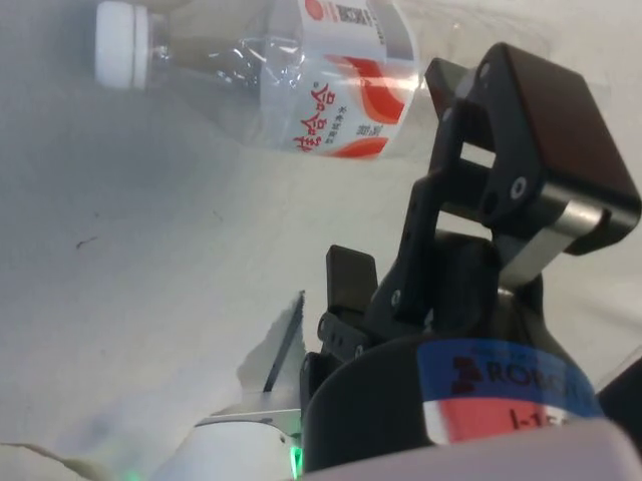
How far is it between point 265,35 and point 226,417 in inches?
15.67

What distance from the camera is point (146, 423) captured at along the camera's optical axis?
0.537 meters

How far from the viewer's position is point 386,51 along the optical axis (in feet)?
0.786

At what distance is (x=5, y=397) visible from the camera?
0.478 meters

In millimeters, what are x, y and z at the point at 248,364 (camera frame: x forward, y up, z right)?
(513, -95, -63)

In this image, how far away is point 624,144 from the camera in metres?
0.391

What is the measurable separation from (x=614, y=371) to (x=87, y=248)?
0.584m

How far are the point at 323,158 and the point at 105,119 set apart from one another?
117 mm

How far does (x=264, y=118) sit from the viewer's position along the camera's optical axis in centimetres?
24.4

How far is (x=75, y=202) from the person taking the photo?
0.337 m

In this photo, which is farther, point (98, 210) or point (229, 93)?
point (98, 210)

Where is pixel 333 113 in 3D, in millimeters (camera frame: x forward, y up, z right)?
(245, 55, 4)

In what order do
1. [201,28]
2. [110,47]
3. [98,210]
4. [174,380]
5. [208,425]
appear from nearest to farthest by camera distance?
[110,47] → [201,28] → [98,210] → [174,380] → [208,425]

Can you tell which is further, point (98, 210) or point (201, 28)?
point (98, 210)

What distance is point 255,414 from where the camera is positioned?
55.6cm

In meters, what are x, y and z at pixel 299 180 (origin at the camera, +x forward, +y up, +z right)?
(0.359, 0.042, -0.014)

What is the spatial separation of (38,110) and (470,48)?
8.29 inches

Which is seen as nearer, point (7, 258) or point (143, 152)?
point (143, 152)

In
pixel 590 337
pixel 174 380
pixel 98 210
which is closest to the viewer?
pixel 98 210

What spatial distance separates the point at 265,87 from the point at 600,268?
1.240 ft

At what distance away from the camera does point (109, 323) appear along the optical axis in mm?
430

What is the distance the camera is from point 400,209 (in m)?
0.398

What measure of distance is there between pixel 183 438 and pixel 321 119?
0.399 metres
